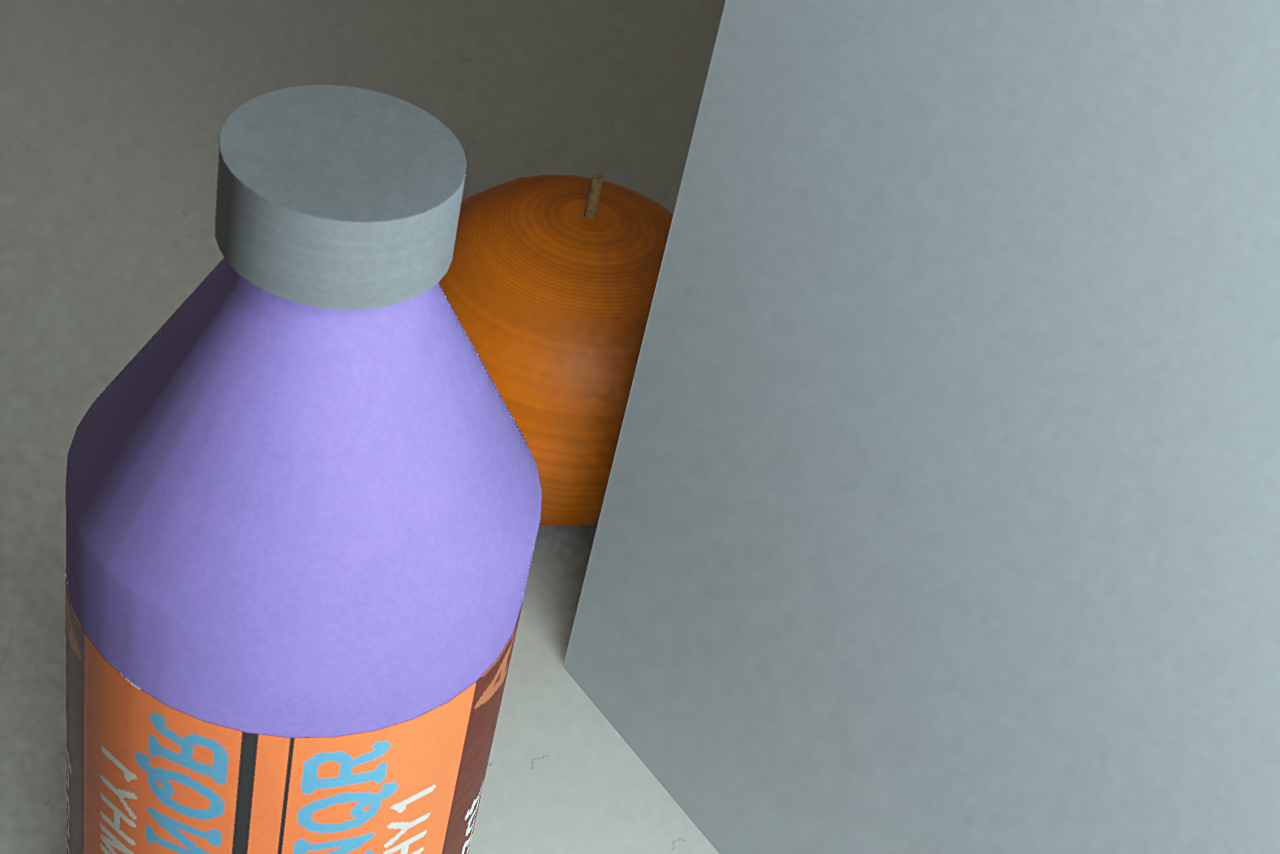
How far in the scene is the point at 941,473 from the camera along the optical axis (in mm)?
301

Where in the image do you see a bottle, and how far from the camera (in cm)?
(299, 517), 23.9 cm

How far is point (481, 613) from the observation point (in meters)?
0.256

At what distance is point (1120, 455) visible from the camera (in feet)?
0.886

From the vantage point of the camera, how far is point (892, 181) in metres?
0.292

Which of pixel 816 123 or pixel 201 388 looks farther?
pixel 816 123

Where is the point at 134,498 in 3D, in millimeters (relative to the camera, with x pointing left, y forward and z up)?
(65, 244, -9)

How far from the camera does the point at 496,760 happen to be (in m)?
0.393

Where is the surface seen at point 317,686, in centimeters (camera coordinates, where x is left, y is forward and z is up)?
(4.2, 24.7, -3.4)

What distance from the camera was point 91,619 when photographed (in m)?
0.256

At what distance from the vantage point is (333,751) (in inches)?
10.11

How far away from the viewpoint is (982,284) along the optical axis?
0.282 m

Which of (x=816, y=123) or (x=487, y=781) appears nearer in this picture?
(x=816, y=123)

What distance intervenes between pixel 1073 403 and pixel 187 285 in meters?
0.283

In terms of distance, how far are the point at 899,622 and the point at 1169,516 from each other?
65mm

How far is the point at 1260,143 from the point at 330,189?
115 millimetres

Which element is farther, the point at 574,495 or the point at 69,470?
the point at 574,495

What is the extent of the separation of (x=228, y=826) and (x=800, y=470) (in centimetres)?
11.7
